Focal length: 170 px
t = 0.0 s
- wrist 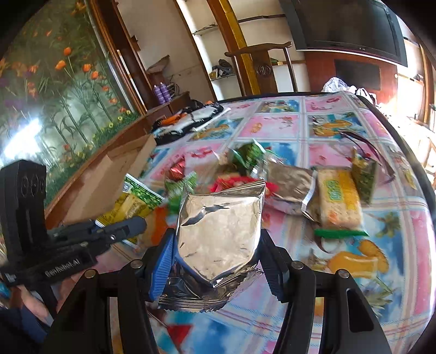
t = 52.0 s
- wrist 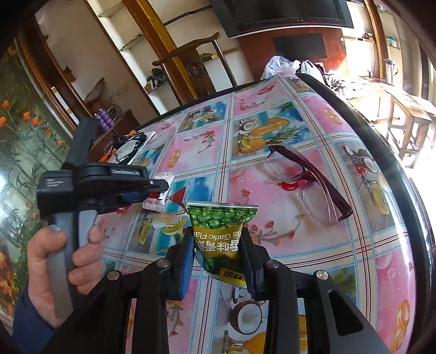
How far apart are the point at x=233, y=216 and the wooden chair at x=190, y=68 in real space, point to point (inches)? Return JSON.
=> {"estimate_in": 41.7}
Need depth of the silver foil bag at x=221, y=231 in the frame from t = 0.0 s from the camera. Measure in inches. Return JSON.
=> {"estimate_in": 4.0}
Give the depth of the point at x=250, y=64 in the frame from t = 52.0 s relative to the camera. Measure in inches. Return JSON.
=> {"estimate_in": 43.7}
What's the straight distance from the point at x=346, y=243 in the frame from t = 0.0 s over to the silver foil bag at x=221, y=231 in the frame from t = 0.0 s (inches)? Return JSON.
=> {"estimate_in": 5.2}
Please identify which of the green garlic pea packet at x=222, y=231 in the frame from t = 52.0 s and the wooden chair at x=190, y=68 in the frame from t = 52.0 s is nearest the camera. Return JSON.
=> {"estimate": "green garlic pea packet"}
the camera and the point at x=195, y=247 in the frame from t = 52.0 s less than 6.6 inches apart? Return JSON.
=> {"estimate": true}
